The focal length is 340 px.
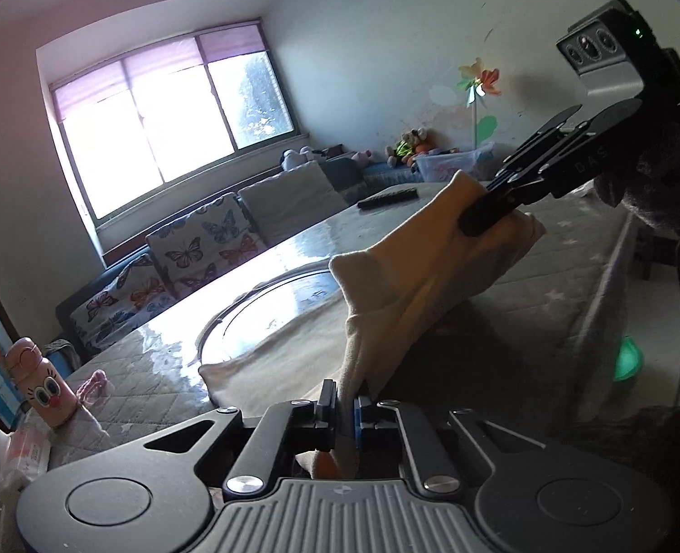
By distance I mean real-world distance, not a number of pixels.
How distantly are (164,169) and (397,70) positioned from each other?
79.69 inches

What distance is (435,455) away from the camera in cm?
6.8

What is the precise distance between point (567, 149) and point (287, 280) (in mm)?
502

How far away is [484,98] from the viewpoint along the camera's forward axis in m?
1.531

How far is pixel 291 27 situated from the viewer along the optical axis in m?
2.421

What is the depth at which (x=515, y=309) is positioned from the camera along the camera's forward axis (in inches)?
12.31

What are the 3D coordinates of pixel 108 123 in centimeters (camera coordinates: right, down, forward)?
(-193.7, -133.9, 213.2)

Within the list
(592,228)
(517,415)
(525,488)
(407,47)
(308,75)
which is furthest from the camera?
(308,75)

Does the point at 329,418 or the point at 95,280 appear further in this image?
the point at 95,280

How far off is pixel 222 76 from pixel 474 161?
7.961ft

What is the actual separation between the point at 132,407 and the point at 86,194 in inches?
105.63

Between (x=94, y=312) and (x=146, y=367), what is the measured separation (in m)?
1.487

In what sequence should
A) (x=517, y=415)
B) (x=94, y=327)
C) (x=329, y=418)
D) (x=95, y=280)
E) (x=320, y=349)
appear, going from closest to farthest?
1. (x=329, y=418)
2. (x=517, y=415)
3. (x=320, y=349)
4. (x=94, y=327)
5. (x=95, y=280)

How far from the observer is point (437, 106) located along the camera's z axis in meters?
1.911

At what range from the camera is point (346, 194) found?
7.826ft

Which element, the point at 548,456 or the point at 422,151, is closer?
the point at 548,456

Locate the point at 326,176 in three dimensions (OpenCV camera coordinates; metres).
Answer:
(-0.096, -0.706, 2.309)

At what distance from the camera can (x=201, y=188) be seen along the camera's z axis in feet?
8.614

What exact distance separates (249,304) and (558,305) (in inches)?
18.05

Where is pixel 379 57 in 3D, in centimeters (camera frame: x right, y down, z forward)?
(26.9, -155.9, 201.7)

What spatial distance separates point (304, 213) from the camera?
7.058ft

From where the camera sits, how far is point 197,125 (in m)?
2.622

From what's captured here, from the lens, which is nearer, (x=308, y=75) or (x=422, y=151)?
(x=422, y=151)
